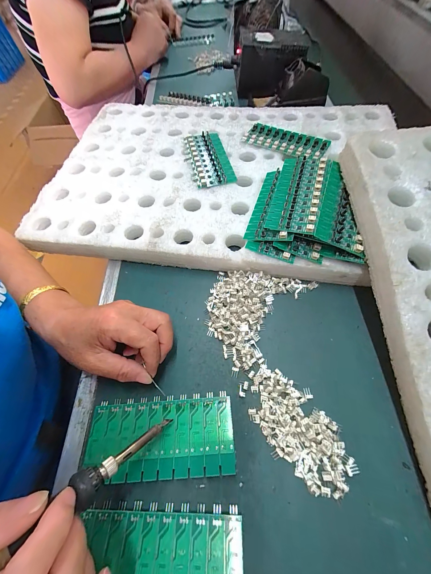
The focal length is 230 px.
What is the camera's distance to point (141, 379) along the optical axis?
228 mm

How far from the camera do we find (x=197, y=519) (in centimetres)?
19.2

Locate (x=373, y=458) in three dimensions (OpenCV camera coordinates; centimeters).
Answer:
(14.8, 16.1, 21.3)

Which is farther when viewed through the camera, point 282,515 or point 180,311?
point 180,311

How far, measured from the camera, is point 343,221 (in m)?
0.270

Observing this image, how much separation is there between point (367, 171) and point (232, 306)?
0.215 metres

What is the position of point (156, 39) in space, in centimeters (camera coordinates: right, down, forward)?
(-16.6, -69.2, 63.8)

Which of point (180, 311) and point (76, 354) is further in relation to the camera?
point (180, 311)

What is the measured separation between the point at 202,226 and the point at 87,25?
2.066 feet

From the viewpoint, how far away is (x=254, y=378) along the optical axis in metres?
0.244

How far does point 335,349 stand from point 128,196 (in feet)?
1.155

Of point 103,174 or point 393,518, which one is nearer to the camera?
point 393,518

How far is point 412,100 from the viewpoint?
472 millimetres

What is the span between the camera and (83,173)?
1.245 feet

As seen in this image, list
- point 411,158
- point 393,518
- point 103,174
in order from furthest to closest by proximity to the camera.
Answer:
point 103,174
point 411,158
point 393,518

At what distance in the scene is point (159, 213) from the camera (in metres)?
0.326

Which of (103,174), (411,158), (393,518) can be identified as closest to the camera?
(393,518)

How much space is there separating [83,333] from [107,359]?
33 mm

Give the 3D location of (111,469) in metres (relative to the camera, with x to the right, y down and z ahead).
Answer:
(-0.079, 0.139, 0.174)

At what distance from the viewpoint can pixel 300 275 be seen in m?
0.290

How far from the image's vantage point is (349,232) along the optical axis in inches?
10.58

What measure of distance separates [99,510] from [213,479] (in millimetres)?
101

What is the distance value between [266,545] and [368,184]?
353 millimetres
